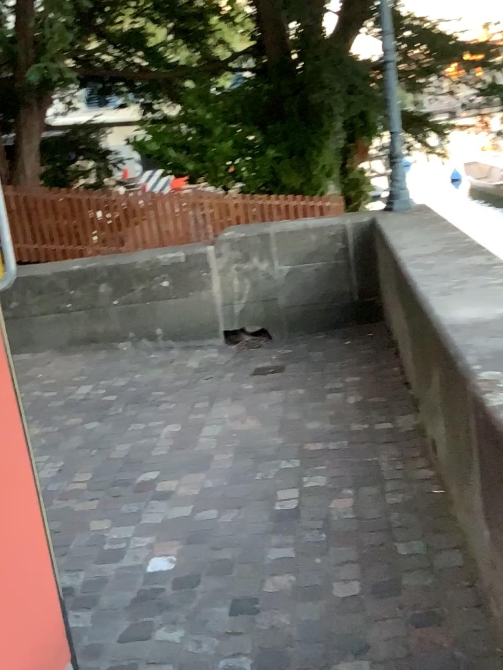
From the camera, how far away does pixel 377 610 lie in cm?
238

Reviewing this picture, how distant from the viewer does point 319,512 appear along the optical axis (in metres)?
3.05

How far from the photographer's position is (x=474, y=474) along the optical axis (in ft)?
8.15

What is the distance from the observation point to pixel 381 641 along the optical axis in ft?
7.33

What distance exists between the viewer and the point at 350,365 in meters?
4.99

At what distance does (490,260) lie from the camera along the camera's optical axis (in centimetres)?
364

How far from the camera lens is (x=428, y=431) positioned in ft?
11.6

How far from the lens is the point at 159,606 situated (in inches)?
100

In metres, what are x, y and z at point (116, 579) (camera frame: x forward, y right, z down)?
(2.75, -0.44, 0.80)

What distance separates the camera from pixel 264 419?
13.8 ft

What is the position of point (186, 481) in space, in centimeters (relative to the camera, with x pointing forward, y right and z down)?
(350, -27, 62)

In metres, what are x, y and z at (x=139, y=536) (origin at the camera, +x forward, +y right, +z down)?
(3.04, -0.40, 0.73)
